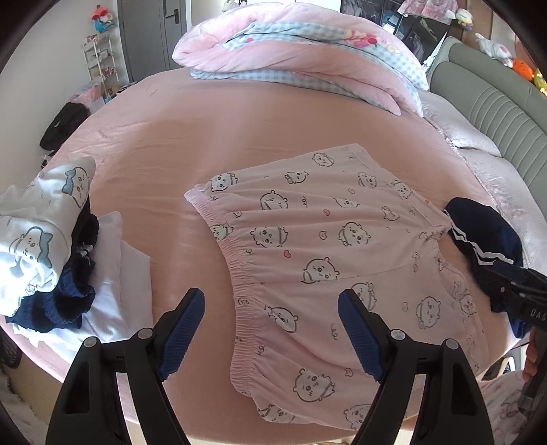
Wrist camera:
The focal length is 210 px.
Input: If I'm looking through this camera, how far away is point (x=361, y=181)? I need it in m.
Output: 0.343 metres
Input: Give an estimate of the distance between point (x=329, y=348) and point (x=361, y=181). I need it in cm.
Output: 28.2 centimetres
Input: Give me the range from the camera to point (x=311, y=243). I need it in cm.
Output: 25.9 centimetres
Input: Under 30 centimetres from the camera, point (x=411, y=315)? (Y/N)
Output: Y
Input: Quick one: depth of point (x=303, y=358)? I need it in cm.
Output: 17.6 centimetres
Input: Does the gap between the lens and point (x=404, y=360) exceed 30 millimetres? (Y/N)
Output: Y
